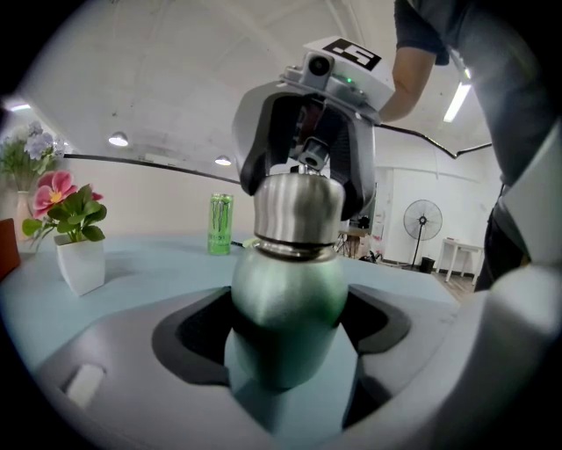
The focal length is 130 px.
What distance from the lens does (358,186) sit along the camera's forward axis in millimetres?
62

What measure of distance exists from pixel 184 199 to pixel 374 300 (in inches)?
24.64

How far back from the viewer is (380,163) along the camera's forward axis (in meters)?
2.335

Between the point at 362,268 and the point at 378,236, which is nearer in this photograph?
the point at 362,268

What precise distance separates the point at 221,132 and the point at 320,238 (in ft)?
16.071

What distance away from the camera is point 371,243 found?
103.55 inches

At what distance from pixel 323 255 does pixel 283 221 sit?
0.034 meters

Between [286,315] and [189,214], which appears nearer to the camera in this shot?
[286,315]

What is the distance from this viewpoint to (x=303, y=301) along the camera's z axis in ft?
0.223

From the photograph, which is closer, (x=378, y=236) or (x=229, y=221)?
(x=229, y=221)

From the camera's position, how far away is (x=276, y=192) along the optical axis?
0.236 feet

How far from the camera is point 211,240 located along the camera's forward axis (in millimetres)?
292

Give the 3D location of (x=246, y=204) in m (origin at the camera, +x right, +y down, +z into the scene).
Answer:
(-0.184, -0.112, 0.748)

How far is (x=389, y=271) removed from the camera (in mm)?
284

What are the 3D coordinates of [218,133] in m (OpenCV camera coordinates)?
(-1.936, -2.931, 3.570)

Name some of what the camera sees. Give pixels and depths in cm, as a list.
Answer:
- travel cup [290,294]: 6.8 cm

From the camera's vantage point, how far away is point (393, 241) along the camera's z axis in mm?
2222

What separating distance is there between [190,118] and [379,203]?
18.199 ft
